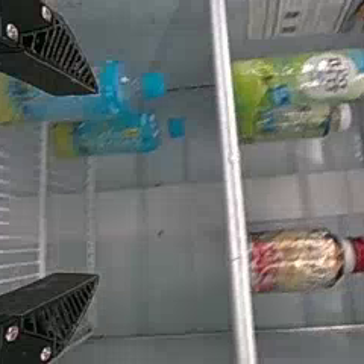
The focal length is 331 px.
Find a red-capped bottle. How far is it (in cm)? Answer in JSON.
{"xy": [298, 261], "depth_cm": 32.6}
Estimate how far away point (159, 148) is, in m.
0.68
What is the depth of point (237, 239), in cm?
28.8
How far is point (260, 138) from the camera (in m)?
0.50
